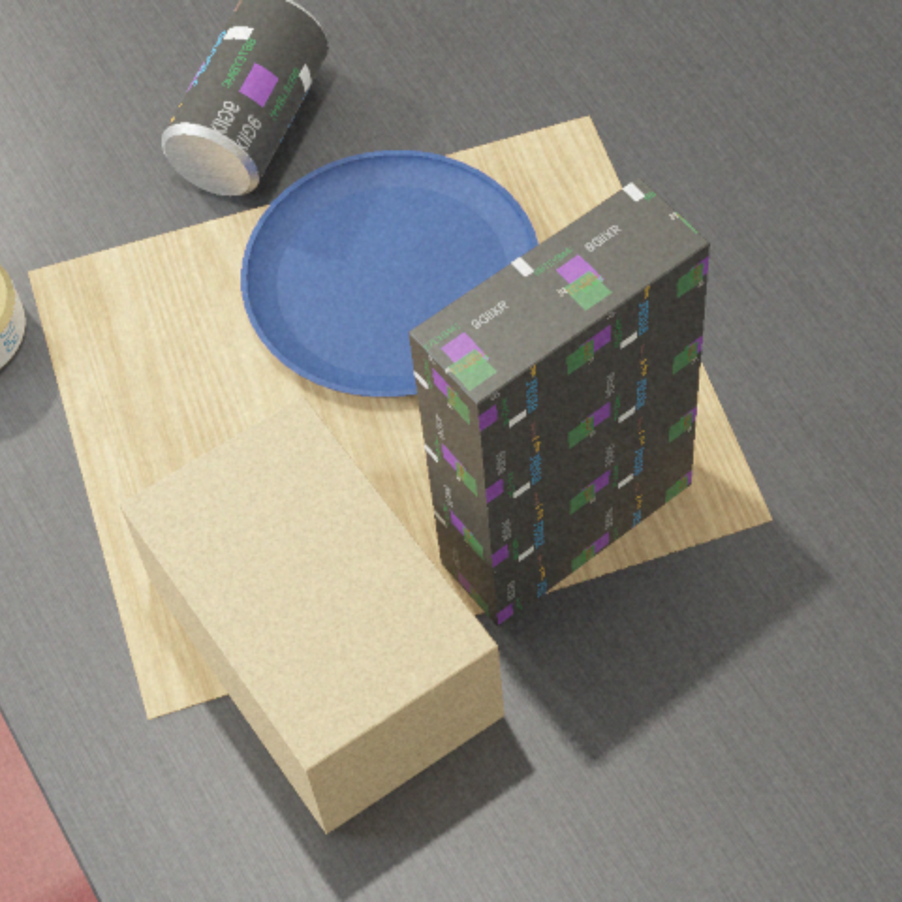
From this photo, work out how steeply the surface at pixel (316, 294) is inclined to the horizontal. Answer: 0 degrees
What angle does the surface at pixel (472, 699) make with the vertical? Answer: 0 degrees
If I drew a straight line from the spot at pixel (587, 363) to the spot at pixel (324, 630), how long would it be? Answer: 20.2 centimetres
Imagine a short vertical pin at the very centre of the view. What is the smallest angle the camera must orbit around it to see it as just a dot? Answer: 31 degrees
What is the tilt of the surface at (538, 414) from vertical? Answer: 0 degrees
